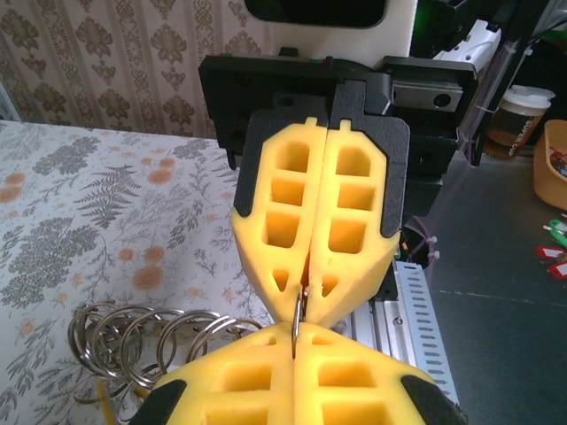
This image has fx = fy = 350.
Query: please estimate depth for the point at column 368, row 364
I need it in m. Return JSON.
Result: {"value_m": 0.069}
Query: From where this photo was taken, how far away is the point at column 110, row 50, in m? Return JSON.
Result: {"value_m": 0.662}
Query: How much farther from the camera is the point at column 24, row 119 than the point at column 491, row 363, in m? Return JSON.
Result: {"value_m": 0.371}
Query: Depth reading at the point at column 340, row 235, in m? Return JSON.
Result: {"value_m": 0.107}
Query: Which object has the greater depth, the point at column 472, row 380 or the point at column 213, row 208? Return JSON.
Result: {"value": "point at column 213, row 208"}
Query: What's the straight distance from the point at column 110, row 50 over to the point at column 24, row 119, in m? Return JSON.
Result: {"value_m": 0.305}
